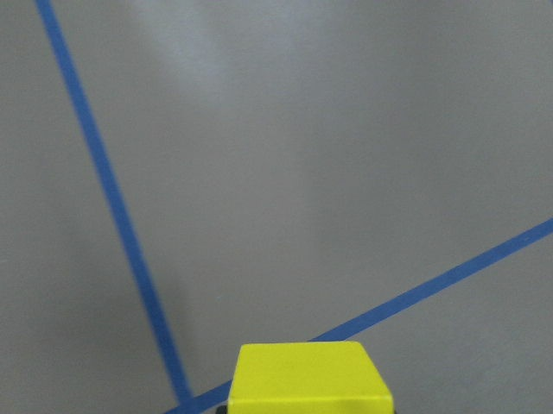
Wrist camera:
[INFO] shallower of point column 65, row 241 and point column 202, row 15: point column 65, row 241
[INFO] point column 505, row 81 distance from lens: 32.6 centimetres
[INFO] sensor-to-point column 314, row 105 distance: 30.0 centimetres
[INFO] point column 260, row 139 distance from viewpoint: 29.0 centimetres
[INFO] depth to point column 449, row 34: 32.7 centimetres
